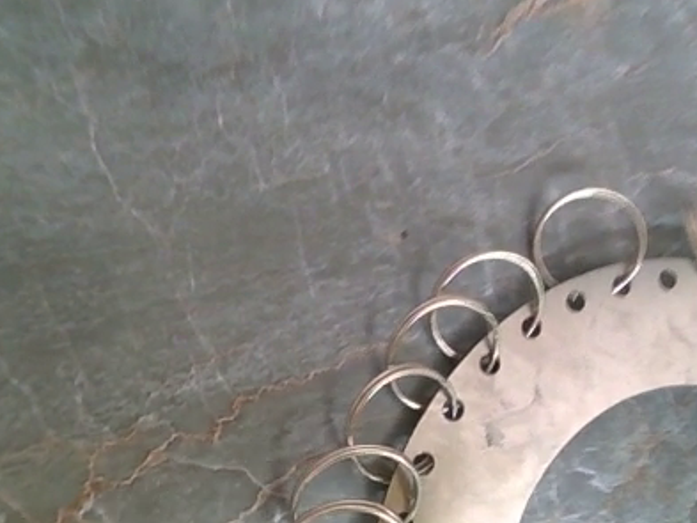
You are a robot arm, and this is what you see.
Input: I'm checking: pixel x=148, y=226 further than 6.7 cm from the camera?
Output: Yep.
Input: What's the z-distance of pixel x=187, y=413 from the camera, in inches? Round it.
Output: Approximately 4 in.
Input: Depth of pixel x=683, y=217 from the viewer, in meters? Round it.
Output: Approximately 0.16 m.
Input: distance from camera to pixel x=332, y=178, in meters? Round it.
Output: Approximately 0.12 m.
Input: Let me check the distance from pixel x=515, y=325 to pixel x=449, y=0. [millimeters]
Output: Approximately 63 mm.
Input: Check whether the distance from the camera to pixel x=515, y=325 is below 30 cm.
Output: Yep.
